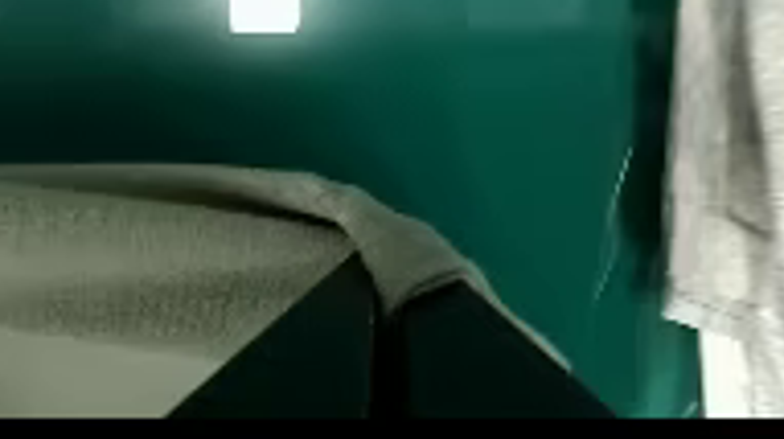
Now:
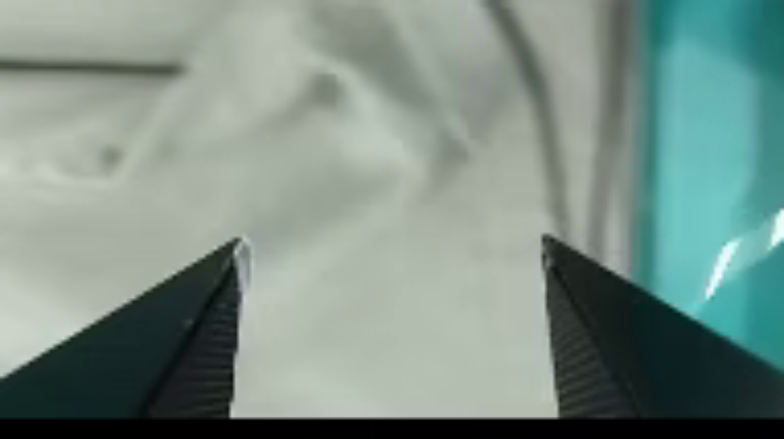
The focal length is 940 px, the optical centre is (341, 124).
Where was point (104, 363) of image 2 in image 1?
on the gripper
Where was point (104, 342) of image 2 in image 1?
on the gripper
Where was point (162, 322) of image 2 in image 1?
on the gripper
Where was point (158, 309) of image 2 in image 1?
on the gripper
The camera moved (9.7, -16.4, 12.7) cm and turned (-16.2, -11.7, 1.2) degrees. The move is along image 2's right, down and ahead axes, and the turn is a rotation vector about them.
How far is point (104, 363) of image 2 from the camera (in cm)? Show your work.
Same point in image 1: it moves with the camera, so can't triangulate
Depth ≈ 11.8 cm
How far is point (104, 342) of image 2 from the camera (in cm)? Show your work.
Same point in image 1: it moves with the camera, so can't triangulate
Depth ≈ 12.4 cm
